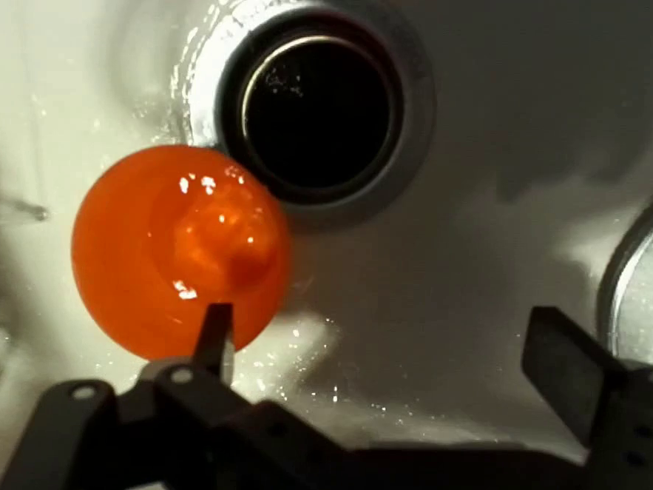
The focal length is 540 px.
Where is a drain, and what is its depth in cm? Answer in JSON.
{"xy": [312, 102], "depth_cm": 25.4}
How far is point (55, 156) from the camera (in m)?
0.273
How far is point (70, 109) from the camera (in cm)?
26.7
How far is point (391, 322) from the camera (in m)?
0.261
